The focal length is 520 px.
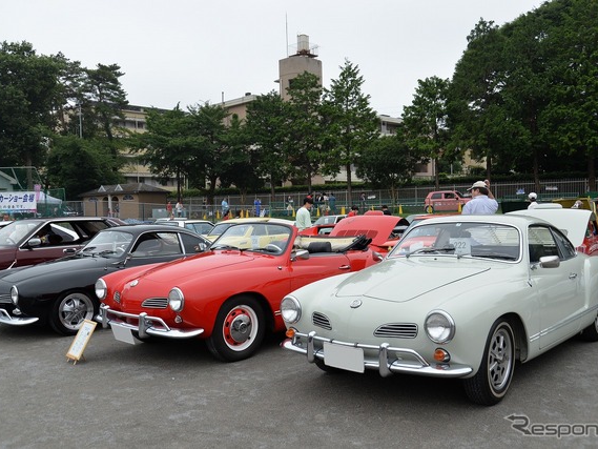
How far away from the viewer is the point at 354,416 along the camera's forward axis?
4035 mm

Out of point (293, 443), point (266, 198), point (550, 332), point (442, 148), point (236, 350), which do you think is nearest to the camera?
point (293, 443)

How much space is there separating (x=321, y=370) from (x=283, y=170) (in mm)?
41059

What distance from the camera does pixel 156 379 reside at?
17.3ft

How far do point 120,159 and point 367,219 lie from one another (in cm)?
5274

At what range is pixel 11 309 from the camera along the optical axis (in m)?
6.94

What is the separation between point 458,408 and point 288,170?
136 feet

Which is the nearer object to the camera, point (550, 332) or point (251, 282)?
point (550, 332)

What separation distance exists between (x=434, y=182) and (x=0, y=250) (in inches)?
1484

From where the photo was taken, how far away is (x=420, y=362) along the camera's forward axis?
12.4 feet

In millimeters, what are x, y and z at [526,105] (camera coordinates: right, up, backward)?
(15814, 8275, -35917)

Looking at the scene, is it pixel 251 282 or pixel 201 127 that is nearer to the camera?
pixel 251 282

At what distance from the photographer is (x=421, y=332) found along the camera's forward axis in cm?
380

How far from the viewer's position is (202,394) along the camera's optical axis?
4.71 meters

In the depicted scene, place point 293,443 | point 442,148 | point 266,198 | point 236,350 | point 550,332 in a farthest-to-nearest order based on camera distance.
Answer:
point 266,198
point 442,148
point 236,350
point 550,332
point 293,443

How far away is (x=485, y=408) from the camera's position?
160 inches

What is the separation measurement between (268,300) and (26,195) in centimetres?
1813

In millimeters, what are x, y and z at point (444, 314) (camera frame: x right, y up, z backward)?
(1058, -658, -3766)

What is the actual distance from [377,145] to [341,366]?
128 ft

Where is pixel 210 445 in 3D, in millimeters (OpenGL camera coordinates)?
(-620, -1551, -3650)

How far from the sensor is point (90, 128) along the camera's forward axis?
215 feet

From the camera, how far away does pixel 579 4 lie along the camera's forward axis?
109 feet

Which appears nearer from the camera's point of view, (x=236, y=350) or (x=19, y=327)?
(x=236, y=350)
